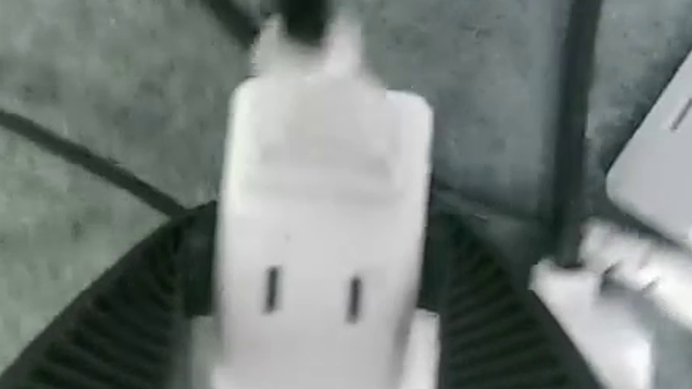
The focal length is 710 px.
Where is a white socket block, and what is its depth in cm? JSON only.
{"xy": [319, 192], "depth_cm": 10.9}
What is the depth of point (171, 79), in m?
0.137
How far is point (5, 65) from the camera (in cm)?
13.6
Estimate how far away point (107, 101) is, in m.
0.138
